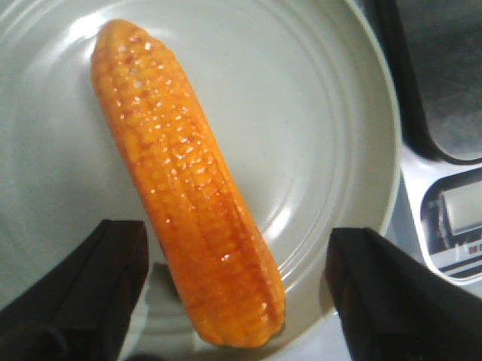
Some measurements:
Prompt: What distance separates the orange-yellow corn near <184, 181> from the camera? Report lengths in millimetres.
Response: Depth: 133 millimetres.

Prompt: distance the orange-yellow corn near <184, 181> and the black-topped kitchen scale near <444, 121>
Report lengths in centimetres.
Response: The distance is about 11.5 centimetres.

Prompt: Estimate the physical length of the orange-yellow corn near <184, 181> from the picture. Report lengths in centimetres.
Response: It's 13.4 centimetres long.

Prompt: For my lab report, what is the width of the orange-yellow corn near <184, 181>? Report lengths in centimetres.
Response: Best guess: 3.3 centimetres.

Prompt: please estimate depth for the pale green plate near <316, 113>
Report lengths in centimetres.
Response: Estimated at 18.2 centimetres.

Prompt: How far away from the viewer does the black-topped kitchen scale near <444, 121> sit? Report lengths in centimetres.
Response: Close to 16.2 centimetres.

